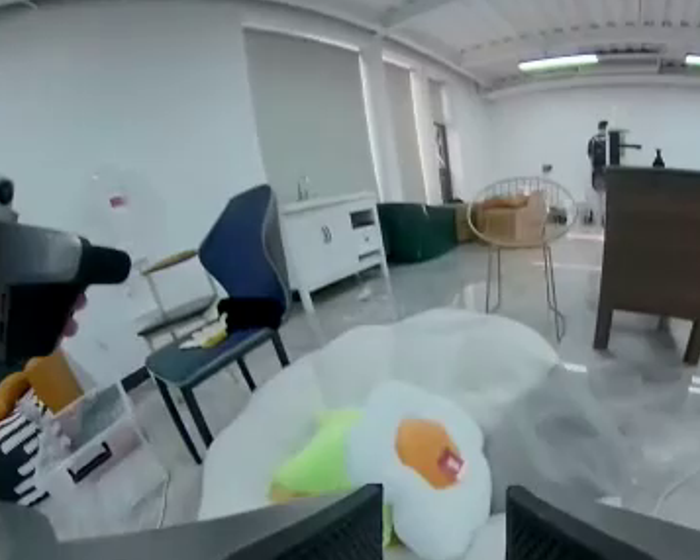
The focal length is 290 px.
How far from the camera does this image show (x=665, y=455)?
39.5 centimetres

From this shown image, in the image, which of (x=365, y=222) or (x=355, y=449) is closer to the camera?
(x=355, y=449)

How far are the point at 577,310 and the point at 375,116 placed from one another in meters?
3.188

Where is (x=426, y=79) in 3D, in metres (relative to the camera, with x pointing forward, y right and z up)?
(4.039, 0.911, 2.987)

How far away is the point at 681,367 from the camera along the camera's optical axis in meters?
0.641

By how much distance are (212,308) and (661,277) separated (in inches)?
77.35

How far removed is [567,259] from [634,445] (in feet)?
7.606

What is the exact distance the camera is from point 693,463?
1.068 ft

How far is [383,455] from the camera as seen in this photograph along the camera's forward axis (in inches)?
15.85

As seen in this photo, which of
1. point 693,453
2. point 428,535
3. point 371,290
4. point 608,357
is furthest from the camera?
point 371,290

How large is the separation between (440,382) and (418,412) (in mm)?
204

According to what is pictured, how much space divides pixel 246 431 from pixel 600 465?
785mm

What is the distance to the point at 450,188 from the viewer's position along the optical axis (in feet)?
15.281

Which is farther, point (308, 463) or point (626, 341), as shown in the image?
point (626, 341)

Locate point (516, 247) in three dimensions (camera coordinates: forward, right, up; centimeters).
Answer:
(295.9, 179.2, 42.7)

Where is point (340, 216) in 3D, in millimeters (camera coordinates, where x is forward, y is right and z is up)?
(2522, -86, 516)

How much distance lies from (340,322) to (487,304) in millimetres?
973

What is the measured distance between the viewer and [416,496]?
342 mm

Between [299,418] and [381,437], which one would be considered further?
[299,418]

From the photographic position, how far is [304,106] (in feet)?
9.380

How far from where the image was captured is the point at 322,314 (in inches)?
89.85

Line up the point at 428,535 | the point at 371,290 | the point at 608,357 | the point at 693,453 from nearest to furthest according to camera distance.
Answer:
1. the point at 428,535
2. the point at 693,453
3. the point at 608,357
4. the point at 371,290

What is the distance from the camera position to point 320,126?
299.9 centimetres
